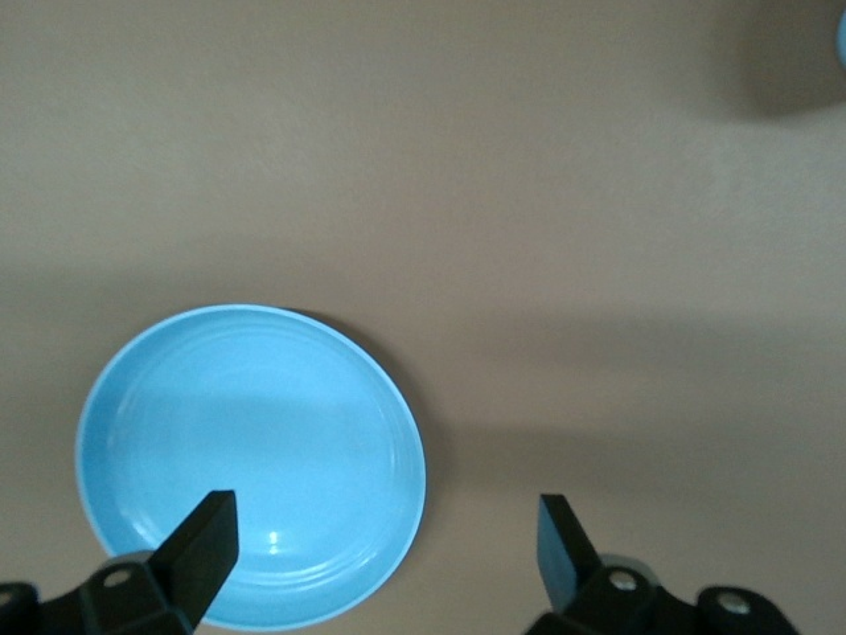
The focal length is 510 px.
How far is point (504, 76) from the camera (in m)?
0.270
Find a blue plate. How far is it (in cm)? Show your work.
Pixel: (251, 400)
Opposite edges: (110, 362), (398, 564)
Apparent size = √((398 − 110)² + (564 − 362)²) = 352 px
Actual size ≈ 19.9 cm
Distance from the camera = focal length × actual size / apparent size = 510 × 19.9 / 352 = 28.8 cm
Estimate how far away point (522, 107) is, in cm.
27.2
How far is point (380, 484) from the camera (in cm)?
30.3
